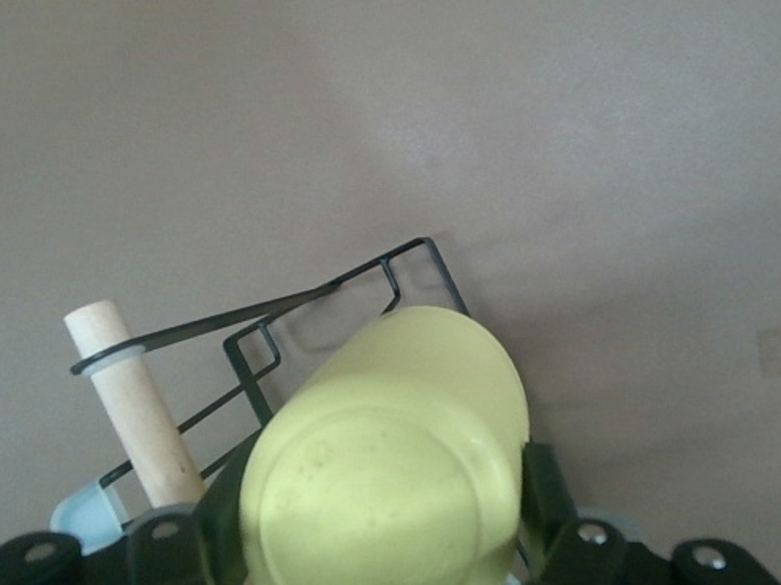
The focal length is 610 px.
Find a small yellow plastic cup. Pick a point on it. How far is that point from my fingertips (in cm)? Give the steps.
Where the fingertips would meet: at (401, 470), depth: about 16.4 cm
Small yellow plastic cup: at (383, 481), depth: about 12.1 cm
Ahead = object depth - fingertip depth = 12.1 - 16.4 = -4.3 cm
Right of the fingertips: about -0.1 cm
Down from the fingertips: about -1.3 cm
Distance = sqrt(ahead^2 + right^2 + down^2) = sqrt((-4.3)^2 + (-0.1)^2 + (-1.3)^2) = 4.5 cm
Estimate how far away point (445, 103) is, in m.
0.321
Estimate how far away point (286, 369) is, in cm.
34.3
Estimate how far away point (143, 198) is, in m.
0.355
